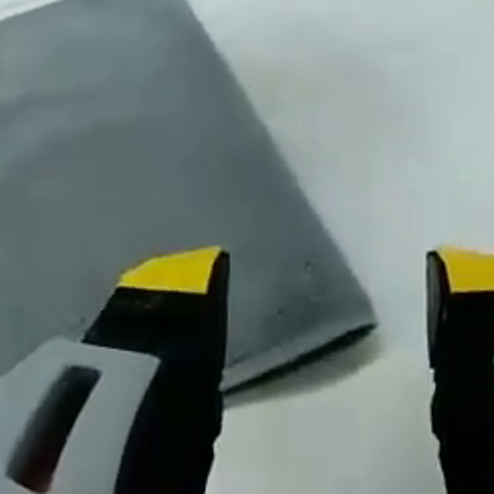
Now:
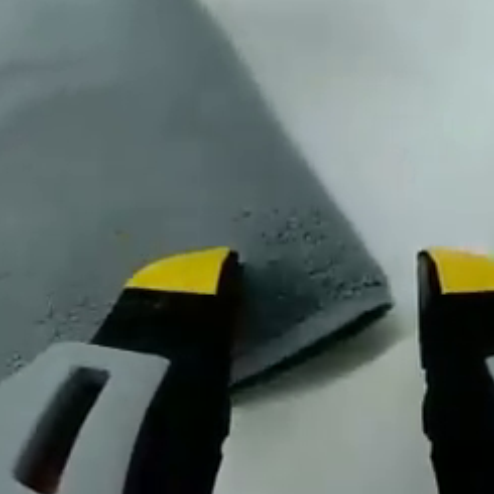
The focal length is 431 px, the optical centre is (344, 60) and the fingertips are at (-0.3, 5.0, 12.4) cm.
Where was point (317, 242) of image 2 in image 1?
[311, 269]
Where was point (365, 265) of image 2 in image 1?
[353, 290]
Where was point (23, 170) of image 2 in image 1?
[49, 196]
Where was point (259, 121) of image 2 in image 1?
[267, 164]
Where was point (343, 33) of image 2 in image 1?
[350, 82]
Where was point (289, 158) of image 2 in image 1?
[291, 197]
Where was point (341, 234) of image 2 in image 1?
[334, 263]
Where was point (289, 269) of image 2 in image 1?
[283, 290]
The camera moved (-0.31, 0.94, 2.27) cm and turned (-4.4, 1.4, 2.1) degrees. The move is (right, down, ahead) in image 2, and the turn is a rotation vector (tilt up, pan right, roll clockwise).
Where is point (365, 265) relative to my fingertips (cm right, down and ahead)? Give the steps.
Match in image 1: (353, 290)
Lens distortion: too large to triangulate
Depth ≈ 13.2 cm
Right of the camera ≈ 0.7 cm
Down from the camera ≈ 6.8 cm
Offset = (right, down, depth) − fingertips = (0.7, 6.8, 13.2) − (-0.3, 5.0, 12.4) = (1.0, 1.8, 0.8) cm
Between the fingers? maybe
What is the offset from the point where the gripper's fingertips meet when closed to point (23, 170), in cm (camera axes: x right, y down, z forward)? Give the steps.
Match in image 1: (49, 196)
Lens distortion: too large to triangulate
Depth ≈ 15.4 cm
Right of the camera ≈ -15.0 cm
Down from the camera ≈ 5.1 cm
Offset = (right, down, depth) − fingertips = (-15.0, 5.1, 15.4) − (-0.3, 5.0, 12.4) = (-14.7, 0.1, 3.0) cm
Between the fingers? no
